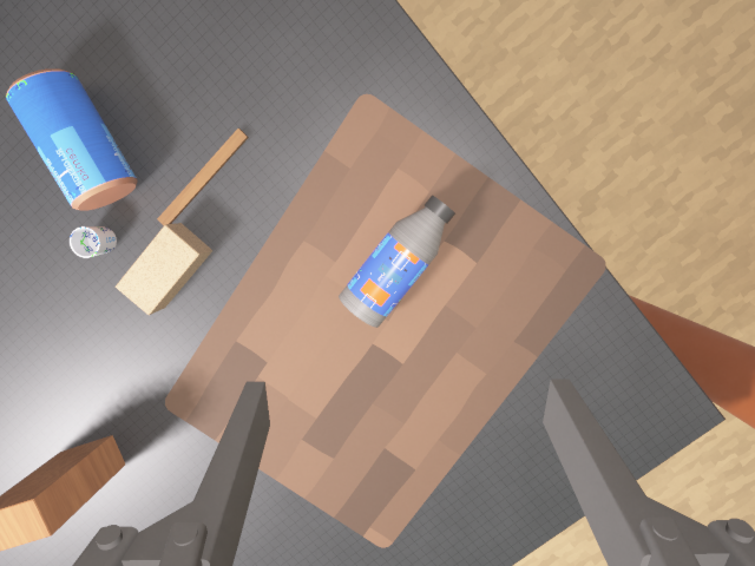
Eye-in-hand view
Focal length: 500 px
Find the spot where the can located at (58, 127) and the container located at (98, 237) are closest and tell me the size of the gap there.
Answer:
around 0.7in
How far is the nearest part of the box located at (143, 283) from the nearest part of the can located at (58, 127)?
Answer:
around 2.1in
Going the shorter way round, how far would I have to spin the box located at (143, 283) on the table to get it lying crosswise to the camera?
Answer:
around 48 degrees
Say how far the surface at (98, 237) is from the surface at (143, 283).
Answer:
around 2.6in
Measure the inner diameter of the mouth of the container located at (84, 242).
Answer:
around 1.1in
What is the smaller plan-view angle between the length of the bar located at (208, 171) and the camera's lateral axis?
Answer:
around 45 degrees
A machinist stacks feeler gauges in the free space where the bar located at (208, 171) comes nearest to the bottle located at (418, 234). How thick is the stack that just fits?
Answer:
around 6.9in
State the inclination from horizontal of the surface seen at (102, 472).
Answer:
around 90 degrees
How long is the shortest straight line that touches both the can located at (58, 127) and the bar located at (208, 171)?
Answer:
around 1.4in
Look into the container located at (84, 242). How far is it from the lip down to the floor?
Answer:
around 1.0in
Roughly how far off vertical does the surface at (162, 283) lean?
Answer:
around 90 degrees
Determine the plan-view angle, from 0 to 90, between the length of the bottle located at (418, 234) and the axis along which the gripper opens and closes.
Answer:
around 52 degrees
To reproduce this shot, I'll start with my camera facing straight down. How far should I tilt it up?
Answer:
around 10 degrees
